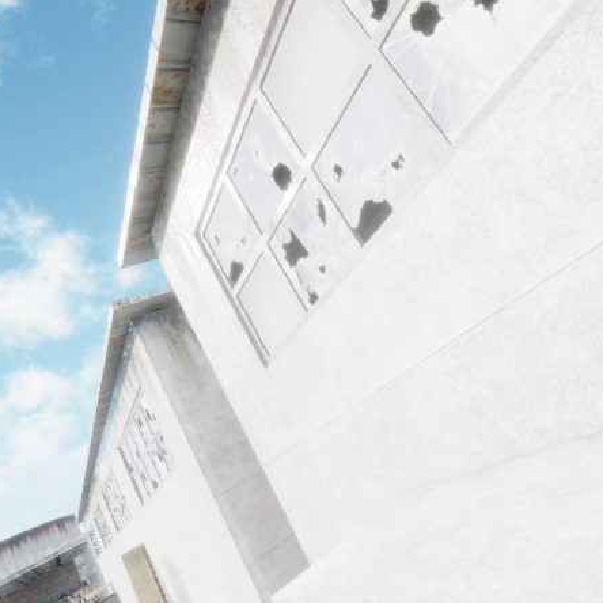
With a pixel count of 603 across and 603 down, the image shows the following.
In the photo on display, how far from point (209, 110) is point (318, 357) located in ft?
9.63

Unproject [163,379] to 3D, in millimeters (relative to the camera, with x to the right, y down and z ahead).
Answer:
(-2778, 1602, 8846)

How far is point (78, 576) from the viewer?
198 feet

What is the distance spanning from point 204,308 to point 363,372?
311 centimetres

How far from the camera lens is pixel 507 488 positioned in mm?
2395

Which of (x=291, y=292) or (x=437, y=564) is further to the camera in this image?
(x=291, y=292)

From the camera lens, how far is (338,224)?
12.5 ft

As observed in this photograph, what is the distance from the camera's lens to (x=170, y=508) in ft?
35.5

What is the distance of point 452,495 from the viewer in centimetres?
288

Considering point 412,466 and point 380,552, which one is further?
point 412,466

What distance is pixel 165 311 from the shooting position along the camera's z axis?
9665mm

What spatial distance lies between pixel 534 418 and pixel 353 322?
1650mm

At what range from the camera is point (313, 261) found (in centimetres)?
839

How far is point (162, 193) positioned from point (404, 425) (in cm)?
477

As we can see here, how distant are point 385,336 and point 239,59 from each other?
2952 millimetres

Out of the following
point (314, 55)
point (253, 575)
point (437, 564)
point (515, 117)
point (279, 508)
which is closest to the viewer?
point (437, 564)

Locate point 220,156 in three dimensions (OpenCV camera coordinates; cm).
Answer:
(-89, -159, 495)

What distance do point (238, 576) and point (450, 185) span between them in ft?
27.1

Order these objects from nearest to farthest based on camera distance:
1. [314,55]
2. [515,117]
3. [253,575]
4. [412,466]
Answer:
[515,117], [412,466], [314,55], [253,575]

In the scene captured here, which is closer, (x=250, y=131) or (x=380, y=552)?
(x=380, y=552)

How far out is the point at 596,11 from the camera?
6.74 ft

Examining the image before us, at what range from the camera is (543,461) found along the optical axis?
2490mm

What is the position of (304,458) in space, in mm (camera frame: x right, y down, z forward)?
(45, 1883, 5098)
